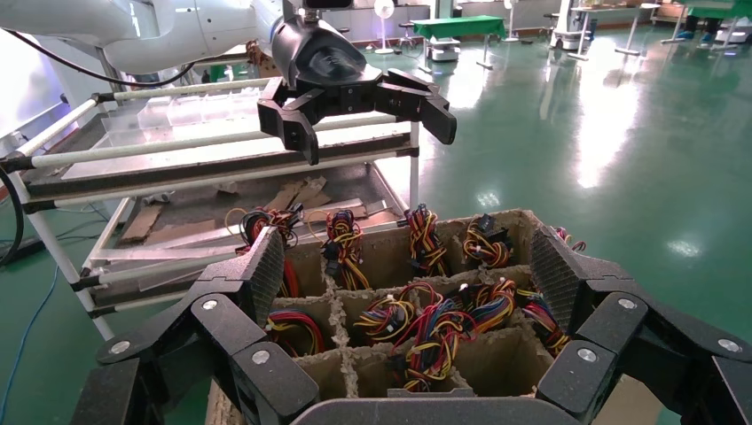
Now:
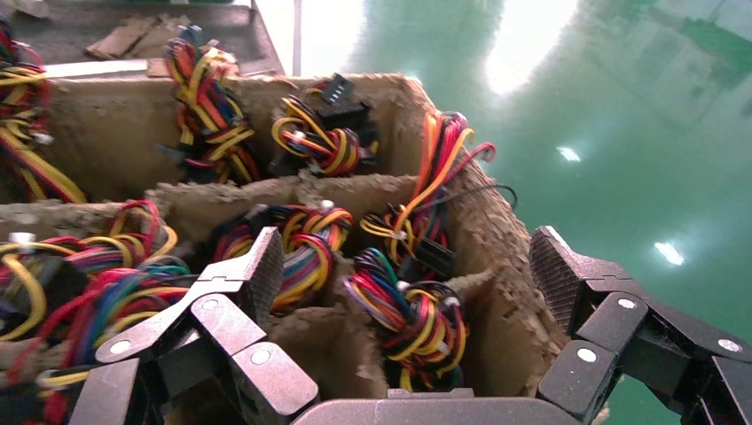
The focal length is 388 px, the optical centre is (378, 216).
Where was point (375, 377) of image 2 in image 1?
[546, 356]
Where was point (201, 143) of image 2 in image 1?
[421, 257]
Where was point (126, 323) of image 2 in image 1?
[440, 327]
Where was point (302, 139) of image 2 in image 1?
[480, 249]
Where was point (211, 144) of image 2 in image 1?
[427, 257]
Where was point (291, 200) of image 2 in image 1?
[475, 282]
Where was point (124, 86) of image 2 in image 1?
[384, 233]
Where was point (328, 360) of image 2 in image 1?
[514, 364]
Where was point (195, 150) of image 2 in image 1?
[419, 261]
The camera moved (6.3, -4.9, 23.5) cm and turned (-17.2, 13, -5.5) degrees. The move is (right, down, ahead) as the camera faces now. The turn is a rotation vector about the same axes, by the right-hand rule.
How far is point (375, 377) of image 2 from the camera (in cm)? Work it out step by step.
In image 1: (546, 356)
Lens distortion: small
Corrected for the turn = (546, 356) rotated by (17.2, -13, 5.5) degrees = (435, 238)
Parallax in y = 238 - 377 = -139 px
Pixels from centre = 238 - 216 = 22 px
Depth = (focal length × move down - pixels from centre × move ahead) / parallax = (388 × (-4.9) - 22 × 23.5) / (-139) = (-1901.2 - 517) / (-139) = -2418.2 / (-139) = 17.4 cm
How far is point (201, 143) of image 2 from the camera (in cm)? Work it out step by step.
In image 1: (421, 257)
Lens distortion: small
Corrected for the turn = (421, 257) rotated by (17.2, -13, 5.5) degrees = (334, 139)
Parallax in x = 334 - 201 = 133 px
Pixels from centre = 334 - 378 = -44 px
Depth = (focal length × move right - pixels from centre × move ahead) / parallax = (388 × 6.3 - (-44) × 23.5) / 133 = (2444.4 - (-1034)) / 133 = 3478.4 / 133 = 26.2 cm
